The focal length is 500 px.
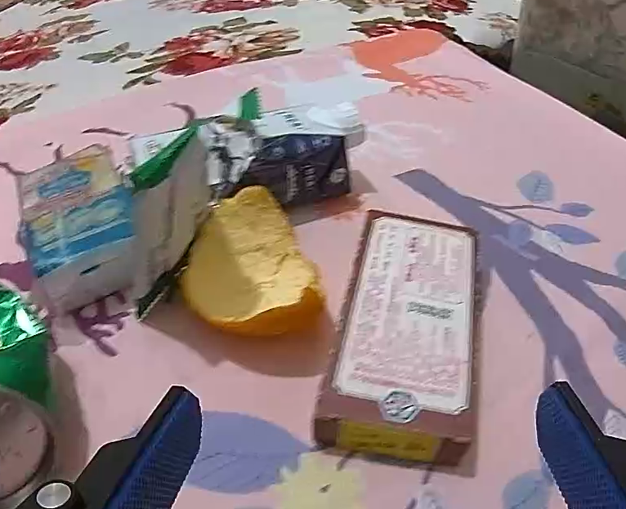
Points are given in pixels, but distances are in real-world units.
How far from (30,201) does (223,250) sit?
11.6 centimetres

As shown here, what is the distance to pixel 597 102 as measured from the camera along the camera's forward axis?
0.585 metres

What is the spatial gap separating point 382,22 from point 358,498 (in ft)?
2.492

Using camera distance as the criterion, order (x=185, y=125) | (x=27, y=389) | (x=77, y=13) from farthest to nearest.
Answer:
1. (x=77, y=13)
2. (x=185, y=125)
3. (x=27, y=389)

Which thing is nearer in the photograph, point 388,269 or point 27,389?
point 27,389

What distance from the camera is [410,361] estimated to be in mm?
189

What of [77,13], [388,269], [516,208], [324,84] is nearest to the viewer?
[388,269]

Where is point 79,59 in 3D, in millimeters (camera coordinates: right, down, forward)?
(-366, -298, 673)

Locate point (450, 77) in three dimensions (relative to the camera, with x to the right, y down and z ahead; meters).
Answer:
(0.134, -0.179, 0.467)

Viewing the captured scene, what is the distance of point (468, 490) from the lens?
0.173 m

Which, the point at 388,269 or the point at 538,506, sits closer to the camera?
the point at 538,506

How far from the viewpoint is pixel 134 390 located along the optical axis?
20.3 cm

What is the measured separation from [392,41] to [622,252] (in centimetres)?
37.7

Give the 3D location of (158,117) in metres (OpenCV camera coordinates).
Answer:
(-0.130, -0.114, 0.395)

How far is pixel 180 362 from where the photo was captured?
0.215 meters

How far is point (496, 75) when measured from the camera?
18.82 inches

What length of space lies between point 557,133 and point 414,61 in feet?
0.594

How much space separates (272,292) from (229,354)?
1.34 inches

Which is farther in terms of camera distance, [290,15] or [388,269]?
[290,15]

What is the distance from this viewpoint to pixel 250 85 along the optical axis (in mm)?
444

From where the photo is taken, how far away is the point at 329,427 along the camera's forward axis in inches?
6.95

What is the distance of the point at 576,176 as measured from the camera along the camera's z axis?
340mm

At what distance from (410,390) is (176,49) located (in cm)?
65.8
